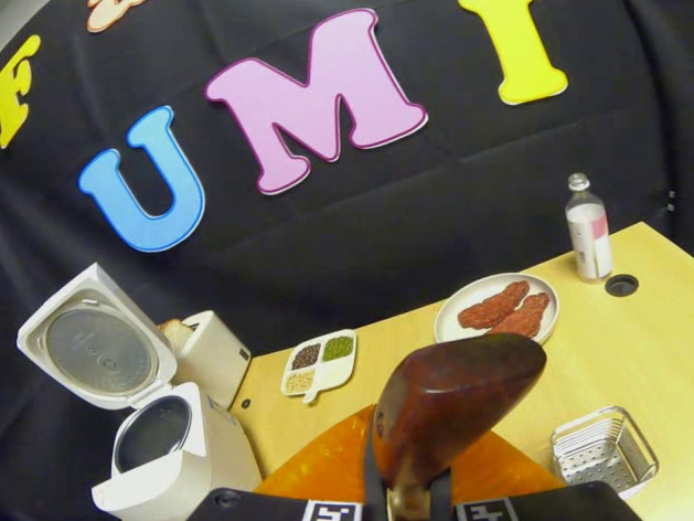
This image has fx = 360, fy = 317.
**How far is the chopstick holder at (604, 447) from the wooden spoon at (451, 399)? Tell me briefly.**
0.318 m or so.

**Estimate how far from the lens the chopstick holder at (604, 447) is. Tell me briefly.**
Estimated at 0.221 m.

**The spot at (459, 384) and the spot at (419, 321): which of them is farther from the lens? Tell me briefly.**
The spot at (419, 321).

**how far apart the spot at (526, 129) and the spot at (509, 165)
Tell me briefly.**
0.090 m or so.

